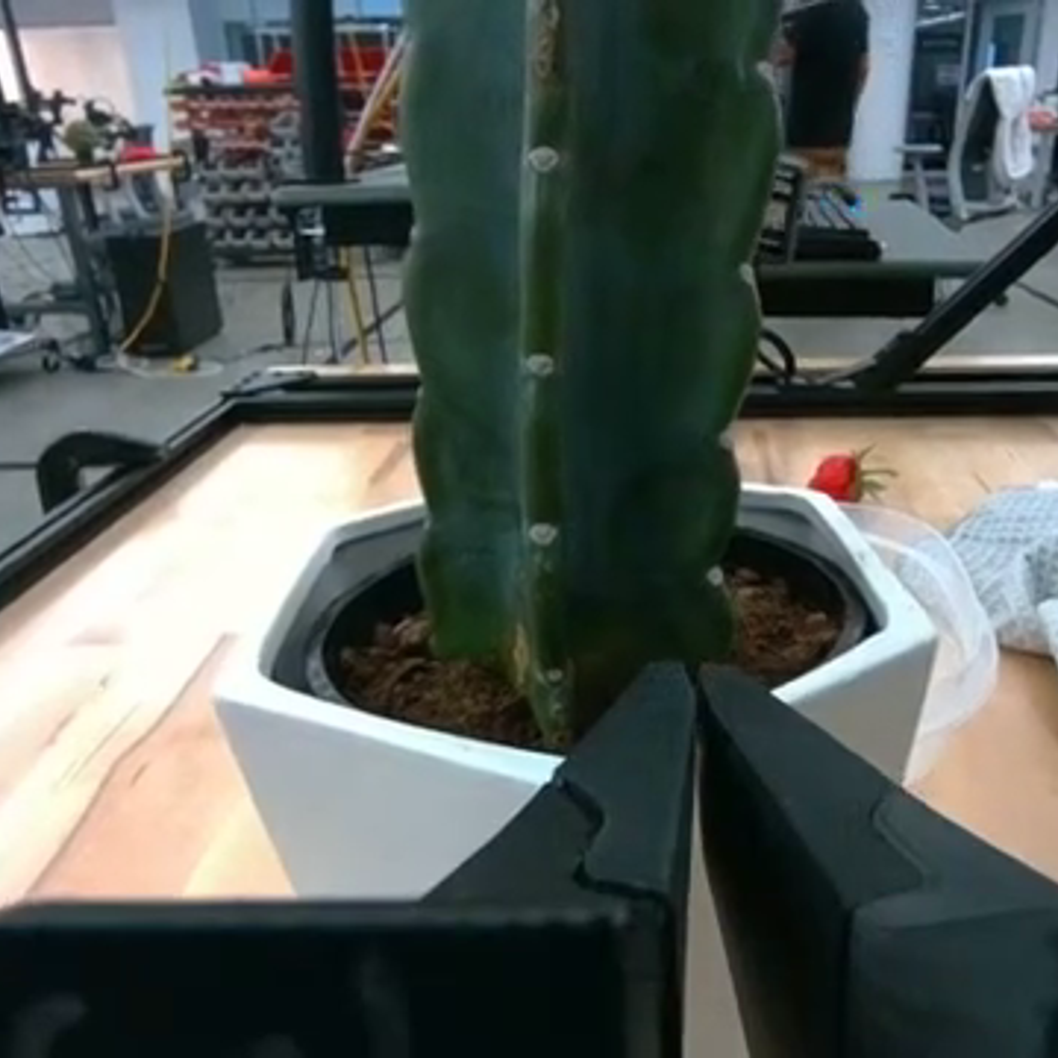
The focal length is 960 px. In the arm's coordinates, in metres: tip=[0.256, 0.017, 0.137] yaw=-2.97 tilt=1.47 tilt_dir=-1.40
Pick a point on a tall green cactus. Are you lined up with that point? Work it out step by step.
Tall green cactus: at (583, 327)
Where the gripper would land if lowered vertically: below the picture
Error right in the picture ≈ -0.013 m
Error up in the picture ≈ 0.065 m
Picture right, in the arm's axes = (cos(yaw), sin(yaw)) = (cos(-2.97), sin(-2.97)) = (-0.985, -0.171)
Picture up, in the arm's axes = (-sin(yaw), cos(yaw)) = (0.171, -0.985)
Move = error right × picture right + error up × picture up = -0.013 × (-0.985, -0.171) + 0.065 × (0.171, -0.985) = (0.024, -0.062) m
Goal = tip + move = (0.256, 0.017) + (0.024, -0.062) = (0.280, -0.045) m
Length of the move = √(0.024² + (-0.062)²) = 0.066 m
Lined up (within 0.02 m)? 0.066 ≥ 0.02, so no
